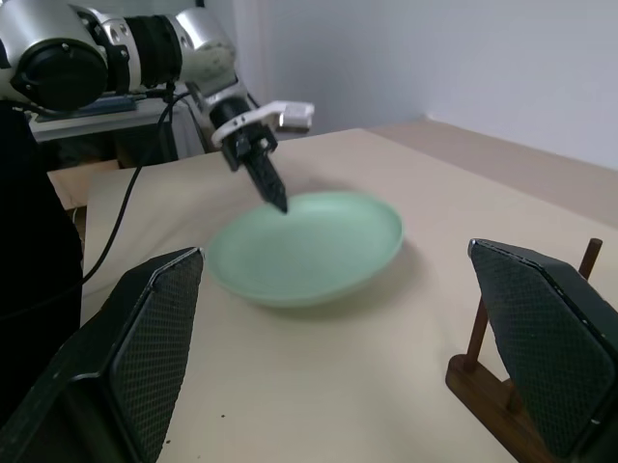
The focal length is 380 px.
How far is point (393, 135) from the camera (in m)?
0.84
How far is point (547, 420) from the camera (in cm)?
7.0
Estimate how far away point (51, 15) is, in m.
0.29
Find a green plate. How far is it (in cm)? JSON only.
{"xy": [357, 226], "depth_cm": 45.3}
